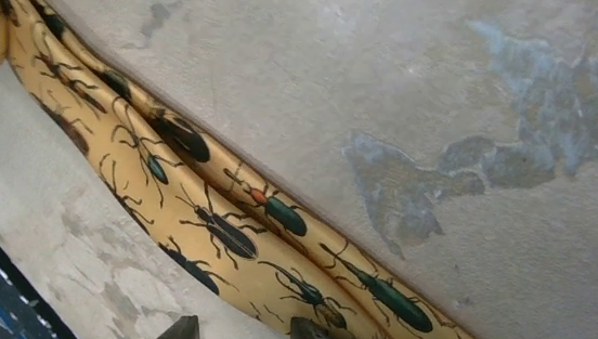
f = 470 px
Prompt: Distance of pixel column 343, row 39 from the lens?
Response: 107mm

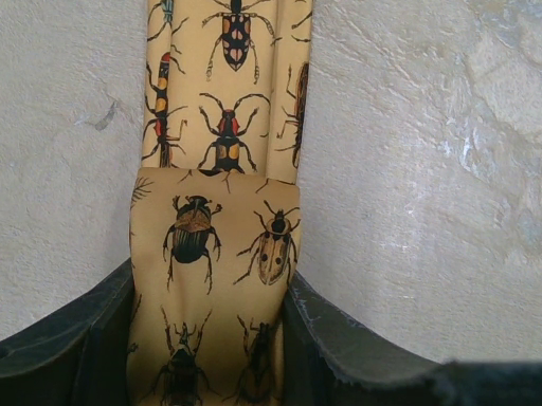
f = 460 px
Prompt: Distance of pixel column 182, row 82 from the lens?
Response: 145mm

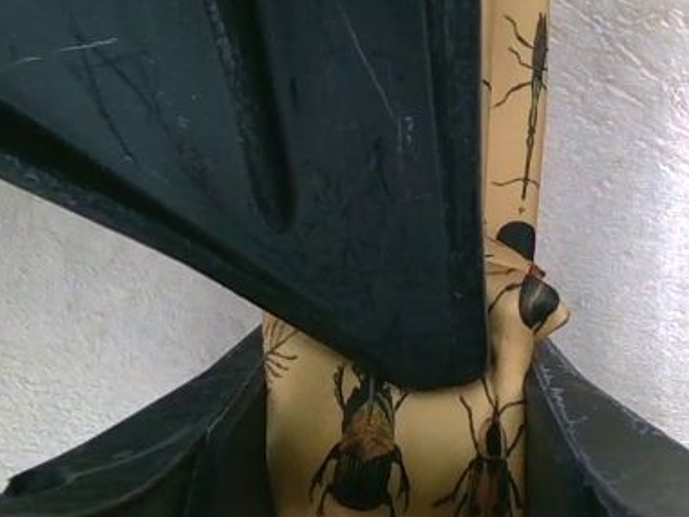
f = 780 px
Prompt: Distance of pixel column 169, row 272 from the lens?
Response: 160mm

